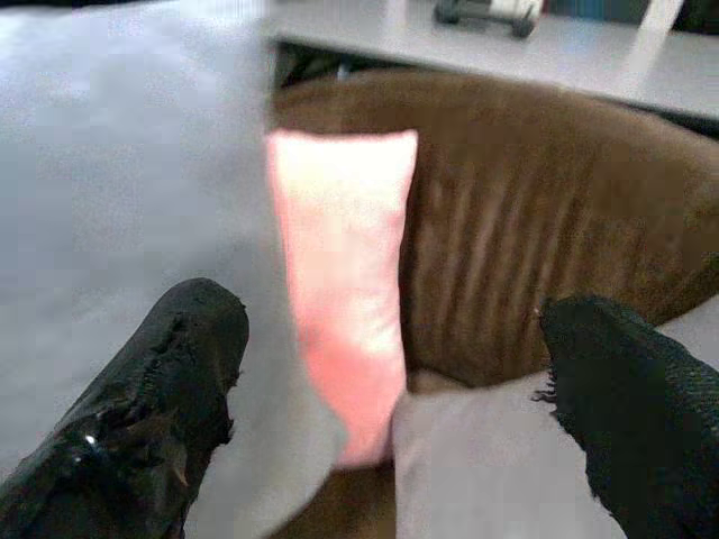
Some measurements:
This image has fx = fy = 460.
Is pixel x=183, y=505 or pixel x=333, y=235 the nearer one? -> Pixel x=183, y=505.
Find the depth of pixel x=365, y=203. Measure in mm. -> 501 mm.
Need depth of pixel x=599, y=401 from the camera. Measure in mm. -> 81 mm.
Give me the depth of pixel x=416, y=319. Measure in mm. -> 621 mm.
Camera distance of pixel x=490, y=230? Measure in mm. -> 564 mm.
